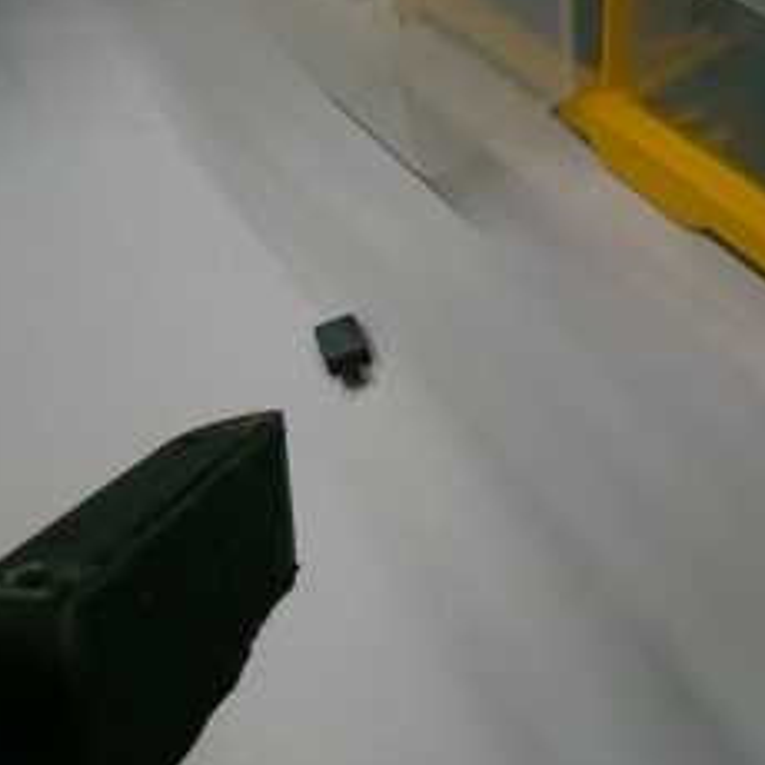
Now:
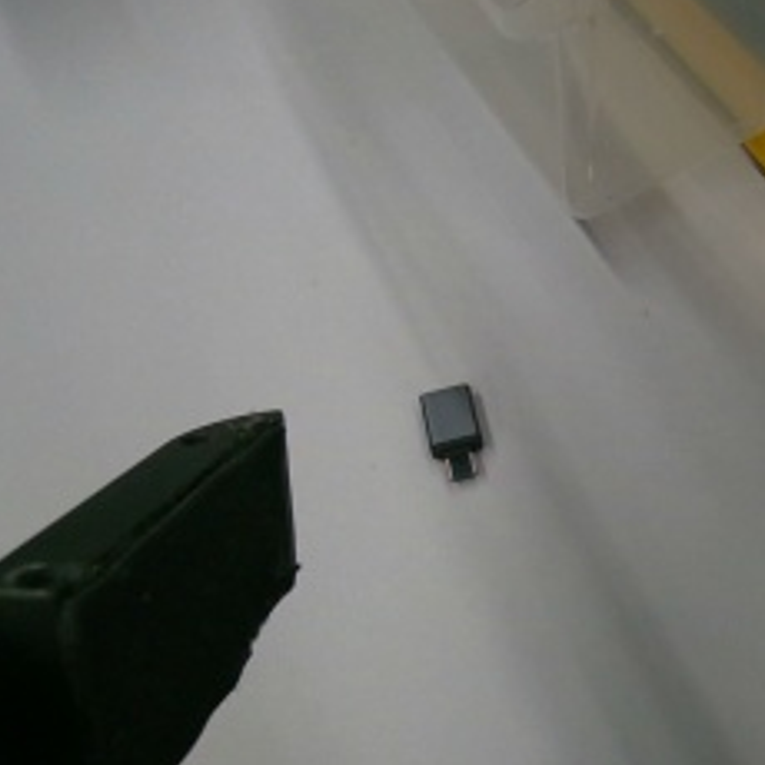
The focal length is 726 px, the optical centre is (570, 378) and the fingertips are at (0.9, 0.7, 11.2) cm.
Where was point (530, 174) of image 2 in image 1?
[390, 164]
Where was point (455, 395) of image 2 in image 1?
[343, 324]
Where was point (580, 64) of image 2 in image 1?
[394, 31]
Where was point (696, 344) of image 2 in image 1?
[542, 265]
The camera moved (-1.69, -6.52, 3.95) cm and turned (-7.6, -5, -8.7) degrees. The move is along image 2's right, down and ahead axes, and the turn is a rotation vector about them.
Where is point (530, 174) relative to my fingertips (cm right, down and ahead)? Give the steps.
Same point in image 1: (390, 164)
Lens distortion: small
Corrected for the turn = (390, 164) rotated by (7.6, 5, 8.7) degrees = (491, 38)
Disparity in y = 38 − 174 = -136 px
Pixels from centre = 38 − 378 = -340 px
Depth = (focal length × move down − pixels from centre × move ahead) ÷ disparity = (726 × (-6.52) − (-340) × 3.95) ÷ (-136) = (-4733.52 − (-1343)) ÷ (-136) = -3390.52 ÷ (-136) = 24.9 cm
Right of the camera = (x − centre x) × depth ÷ focal length = (530 − 570) × 24.9 ÷ 726 = -1.4 cm
Down from the camera = (y − centre y) × depth ÷ focal length = (174 − 378) × 24.9 ÷ 726 = -7.0 cm
From the fingertips = (right, down, depth) − fingertips = (-1.4, -7.0, 24.9) − (0.9, 0.7, 11.2) = (-2.3, -7.7, 13.7) cm
Between the fingers? no
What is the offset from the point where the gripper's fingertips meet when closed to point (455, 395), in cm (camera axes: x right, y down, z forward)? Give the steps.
Same point in image 1: (343, 324)
Lens distortion: small
Corrected for the turn = (343, 324) rotated by (7.6, 5, 8.7) degrees = (425, 199)
Disparity in y = 199 − 395 = -196 px
Pixels from centre = 199 − 378 = -179 px
Depth = (focal length × move down − pixels from centre × move ahead) ÷ disparity = (726 × (-6.52) − (-179) × 3.95) ÷ (-196) = (-4733.52 − (-707.05)) ÷ (-196) = -4026.47 ÷ (-196) = 20.5 cm
Right of the camera = (x − centre x) × depth ÷ focal length = (455 − 570) × 20.5 ÷ 726 = -3.2 cm
Down from the camera = (y − centre y) × depth ÷ focal length = (395 − 378) × 20.5 ÷ 726 = 0.5 cm
From the fingertips = (right, down, depth) − fingertips = (-3.2, 0.5, 20.5) − (0.9, 0.7, 11.2) = (-4.1, -0.2, 9.3) cm
Between the fingers? no
